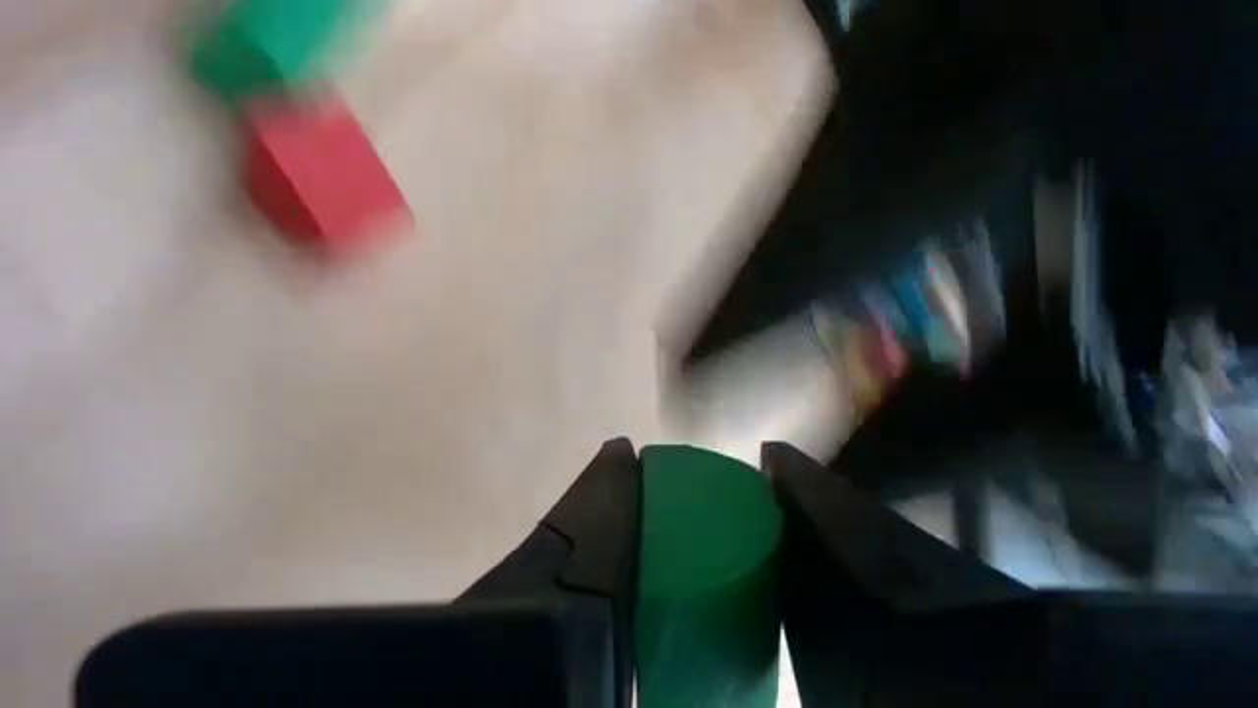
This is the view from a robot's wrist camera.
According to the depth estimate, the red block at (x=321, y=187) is 16.7 cm from the camera.
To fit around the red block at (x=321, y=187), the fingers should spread 3.5 cm.
